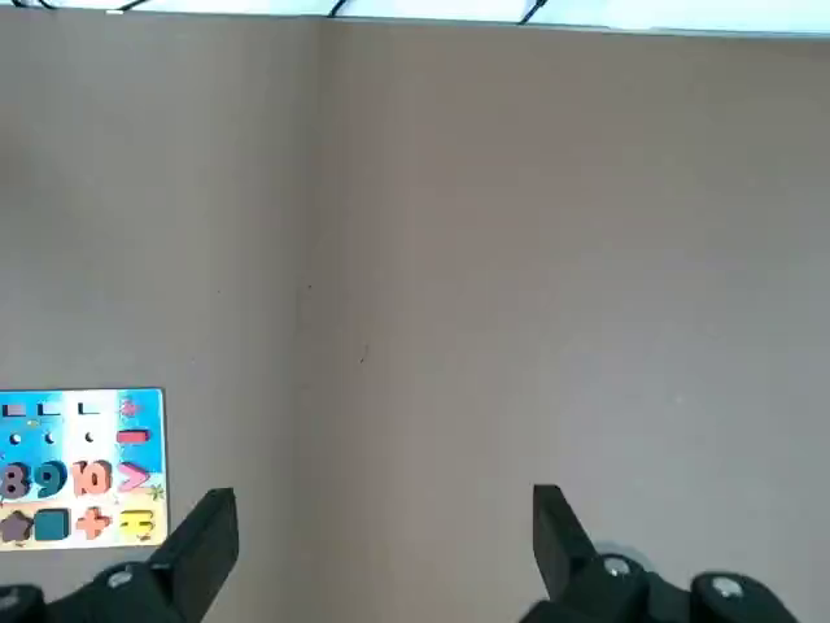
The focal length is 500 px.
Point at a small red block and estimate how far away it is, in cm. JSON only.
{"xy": [125, 435], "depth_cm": 56.3}
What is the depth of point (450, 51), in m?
0.573
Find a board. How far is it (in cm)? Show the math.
Position in the image: (82, 453)
Edges: (81, 391), (84, 546)
Apparent size = sqrt((84 - 81)**2 + (546 - 391)**2) = 155 px
Physical size ~ 17.7 cm
Depth = focal length * physical size / apparent size = 500 * 17.7 / 155 = 57.1 cm
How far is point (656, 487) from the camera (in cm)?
58.6
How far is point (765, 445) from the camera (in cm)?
58.9
